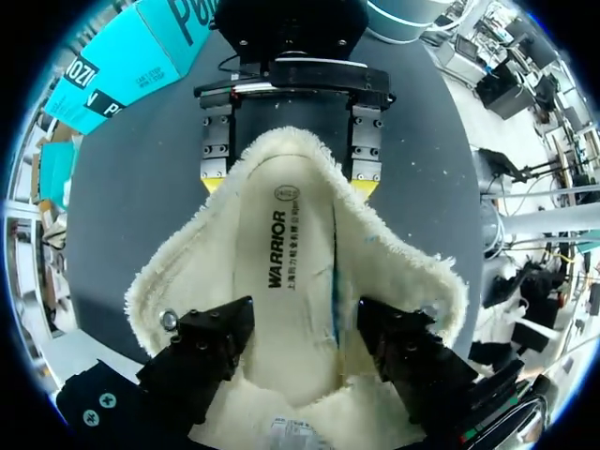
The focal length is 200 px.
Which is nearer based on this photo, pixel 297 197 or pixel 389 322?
pixel 389 322

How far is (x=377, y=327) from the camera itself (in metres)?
0.075

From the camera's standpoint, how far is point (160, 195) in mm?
155

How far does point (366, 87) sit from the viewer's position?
9.6cm

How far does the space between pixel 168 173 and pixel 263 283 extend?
0.149m

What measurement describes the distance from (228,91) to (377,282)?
0.484 ft

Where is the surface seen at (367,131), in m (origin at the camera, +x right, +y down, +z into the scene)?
(0.042, -0.067, 0.118)

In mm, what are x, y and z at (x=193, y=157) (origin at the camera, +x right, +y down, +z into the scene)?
(-107, -71, 159)

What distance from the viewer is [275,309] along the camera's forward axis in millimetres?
104

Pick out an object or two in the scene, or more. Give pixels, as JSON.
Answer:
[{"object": "insole", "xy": [282, 263]}]

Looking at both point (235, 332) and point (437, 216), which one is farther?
point (437, 216)

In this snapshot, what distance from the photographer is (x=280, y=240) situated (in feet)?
0.399

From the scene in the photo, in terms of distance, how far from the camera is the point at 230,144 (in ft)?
0.391

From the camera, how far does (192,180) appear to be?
0.519ft

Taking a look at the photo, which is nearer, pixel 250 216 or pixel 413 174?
pixel 250 216

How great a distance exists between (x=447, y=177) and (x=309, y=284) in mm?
193

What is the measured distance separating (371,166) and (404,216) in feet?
0.234

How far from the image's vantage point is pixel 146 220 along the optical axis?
0.502ft
